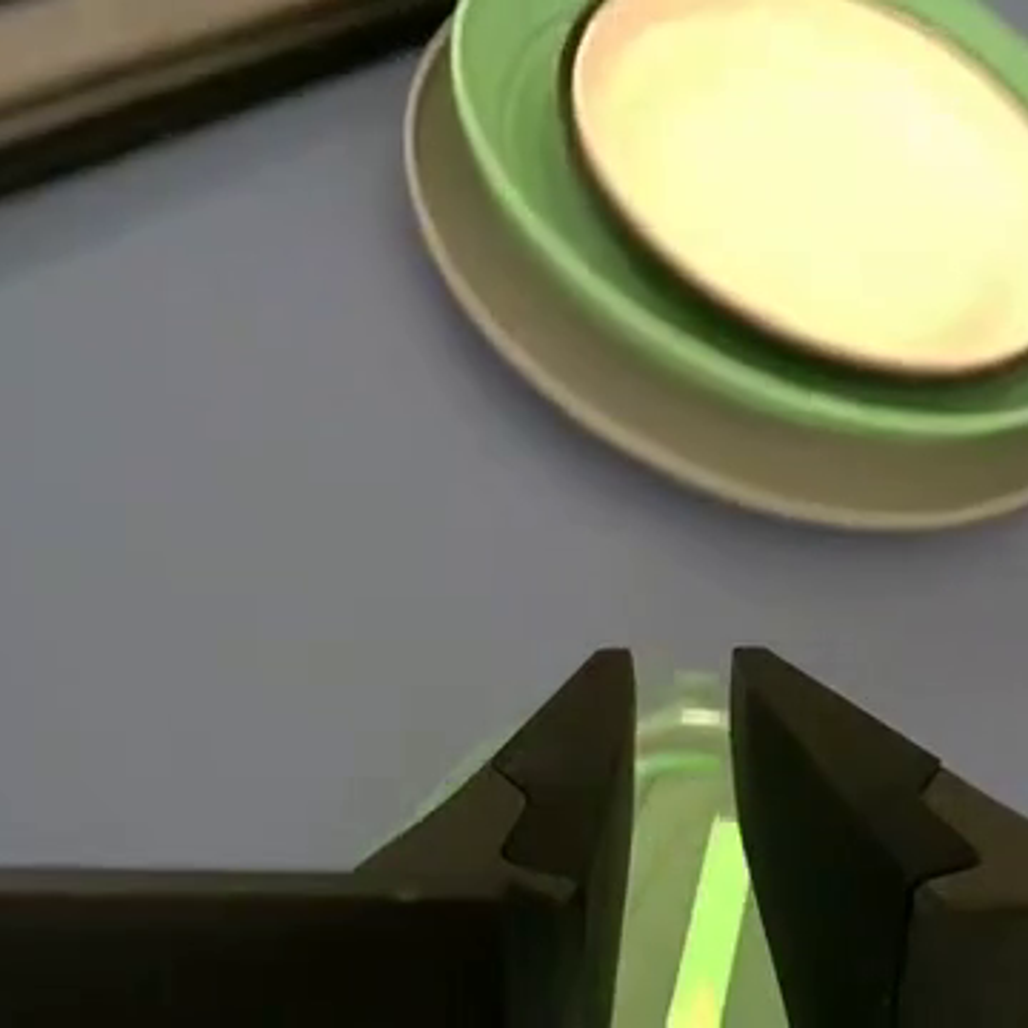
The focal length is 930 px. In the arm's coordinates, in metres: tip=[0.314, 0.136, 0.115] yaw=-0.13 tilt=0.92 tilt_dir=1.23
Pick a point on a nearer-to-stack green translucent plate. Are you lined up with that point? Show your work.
Nearer-to-stack green translucent plate: at (681, 855)
Going straight down, the gripper lands at: (499, 874)
Error right in the picture ≈ 0.043 m
Error up in the picture ≈ 0.006 m
Picture right, in the arm's axes = (cos(yaw), sin(yaw)) = (cos(-0.13), sin(-0.13)) = (0.992, -0.130)
Picture up, in the arm's axes = (-sin(yaw), cos(yaw)) = (0.130, 0.992)
Move = error right · picture right + error up · picture up = 0.043 · (0.992, -0.130) + 0.006 · (0.130, 0.992) = (0.043, 0.000) m
Target = tip + move = (0.314, 0.136) + (0.043, 0.000) = (0.357, 0.136) m
Length of the move = √(0.043² + 0.000²) = 0.043 m
Lined up (within 0.02 m)? 0.043 ≥ 0.02, so no
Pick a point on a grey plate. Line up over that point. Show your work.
Grey plate: at (815, 478)
Going straight down, the gripper lands at: (499, 874)
Error right in the picture ≈ 0.082 m
Error up in the picture ≈ 0.108 m
Picture right, in the arm's axes = (cos(yaw), sin(yaw)) = (cos(-0.13), sin(-0.13)) = (0.992, -0.130)
Picture up, in the arm's axes = (-sin(yaw), cos(yaw)) = (0.130, 0.992)
Move = error right · picture right + error up · picture up = 0.082 · (0.992, -0.130) + 0.108 · (0.130, 0.992) = (0.095, 0.096) m
Target = tip + move = (0.314, 0.136) + (0.095, 0.096) = (0.409, 0.232) m
Length of the move = √(0.095² + 0.096²) = 0.135 m
Already lined up (within 0.02 m)? 0.135 ≥ 0.02, so no
